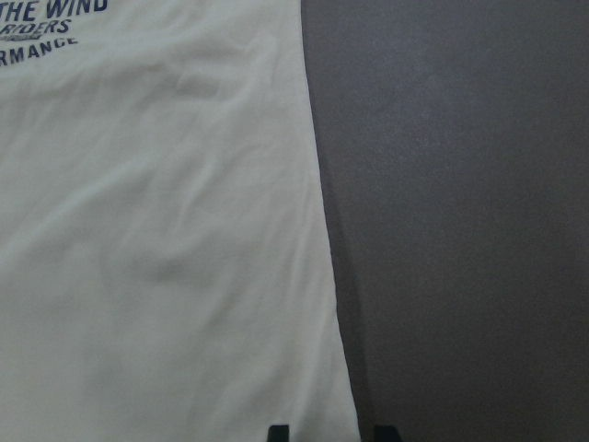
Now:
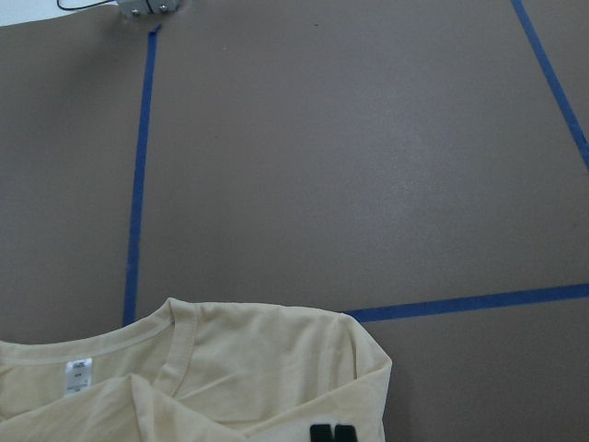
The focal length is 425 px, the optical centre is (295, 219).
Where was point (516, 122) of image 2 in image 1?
out of view
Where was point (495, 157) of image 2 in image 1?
out of view
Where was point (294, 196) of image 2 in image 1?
out of view
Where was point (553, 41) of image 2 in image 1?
out of view
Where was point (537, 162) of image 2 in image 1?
out of view
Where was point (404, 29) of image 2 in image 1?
out of view
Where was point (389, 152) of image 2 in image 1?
out of view
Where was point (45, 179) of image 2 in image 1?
out of view
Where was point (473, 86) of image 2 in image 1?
out of view
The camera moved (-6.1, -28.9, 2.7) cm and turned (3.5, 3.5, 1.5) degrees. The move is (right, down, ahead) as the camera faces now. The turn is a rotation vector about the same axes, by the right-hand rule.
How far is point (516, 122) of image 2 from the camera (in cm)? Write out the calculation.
Same point in image 1: out of view, so can't triangulate
Depth by eye: about 38.1 cm
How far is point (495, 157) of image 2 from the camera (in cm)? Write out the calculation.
Same point in image 1: out of view, so can't triangulate
Depth by eye: about 36.7 cm
